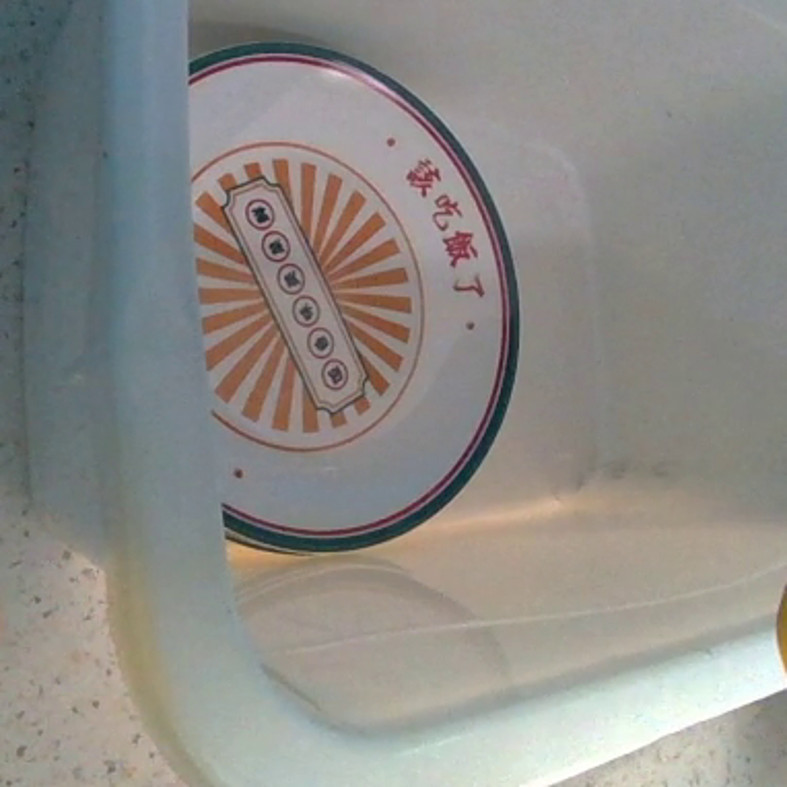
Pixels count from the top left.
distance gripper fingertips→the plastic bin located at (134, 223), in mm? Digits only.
57

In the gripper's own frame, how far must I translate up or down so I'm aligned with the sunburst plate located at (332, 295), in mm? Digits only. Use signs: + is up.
-59

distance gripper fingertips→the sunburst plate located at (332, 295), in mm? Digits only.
207

